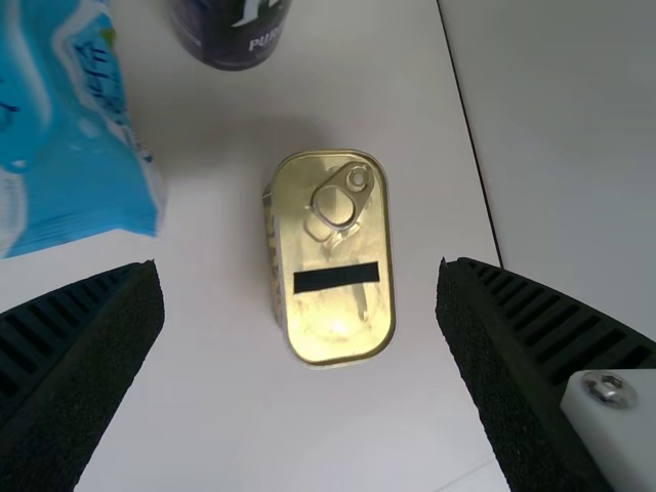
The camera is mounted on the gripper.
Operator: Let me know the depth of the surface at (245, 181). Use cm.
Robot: ~21.6 centimeters.
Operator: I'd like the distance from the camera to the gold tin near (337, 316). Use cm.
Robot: ~16.5 centimeters.
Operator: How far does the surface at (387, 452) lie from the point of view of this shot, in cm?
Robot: ~24.8 centimeters.
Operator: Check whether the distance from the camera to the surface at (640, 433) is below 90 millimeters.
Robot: Yes.
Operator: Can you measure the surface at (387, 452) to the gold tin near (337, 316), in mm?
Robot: ~134 millimeters.
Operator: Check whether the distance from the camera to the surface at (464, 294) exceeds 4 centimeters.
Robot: Yes.
